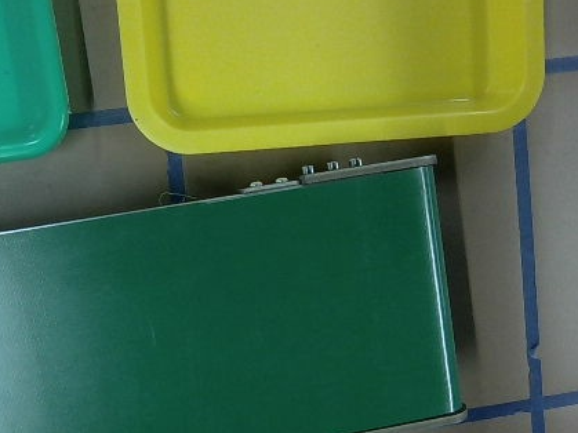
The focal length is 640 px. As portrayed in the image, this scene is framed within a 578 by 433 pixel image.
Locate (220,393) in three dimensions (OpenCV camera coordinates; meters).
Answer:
(-0.040, 0.102, 0.360)

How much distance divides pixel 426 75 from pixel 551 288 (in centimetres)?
17.5

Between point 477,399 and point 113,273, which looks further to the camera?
point 477,399

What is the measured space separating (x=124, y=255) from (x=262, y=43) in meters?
0.168

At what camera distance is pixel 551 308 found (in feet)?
1.506

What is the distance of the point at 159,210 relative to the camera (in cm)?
35.1

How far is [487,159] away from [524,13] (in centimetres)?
9.4

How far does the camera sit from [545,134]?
45.1 cm

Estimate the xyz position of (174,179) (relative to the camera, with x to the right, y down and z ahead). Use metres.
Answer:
(-0.075, -0.024, 0.417)

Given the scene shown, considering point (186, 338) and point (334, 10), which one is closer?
point (186, 338)

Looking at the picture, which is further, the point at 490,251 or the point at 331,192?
the point at 490,251

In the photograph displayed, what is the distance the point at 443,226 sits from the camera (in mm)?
443

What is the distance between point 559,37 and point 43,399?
0.403 metres

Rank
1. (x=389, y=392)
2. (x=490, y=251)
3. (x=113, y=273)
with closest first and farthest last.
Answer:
1. (x=113, y=273)
2. (x=389, y=392)
3. (x=490, y=251)

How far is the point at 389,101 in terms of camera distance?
433mm

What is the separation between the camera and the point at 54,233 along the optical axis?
344 millimetres

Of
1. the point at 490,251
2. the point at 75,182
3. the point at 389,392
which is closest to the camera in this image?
the point at 389,392

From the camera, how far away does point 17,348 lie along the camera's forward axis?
13.54 inches

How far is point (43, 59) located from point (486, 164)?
0.297 meters

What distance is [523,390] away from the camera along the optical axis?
46.0 centimetres

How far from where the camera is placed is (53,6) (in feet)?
1.269

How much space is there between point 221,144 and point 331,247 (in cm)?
9.5

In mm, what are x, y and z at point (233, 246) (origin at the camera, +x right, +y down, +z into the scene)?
(-31, 17, 358)
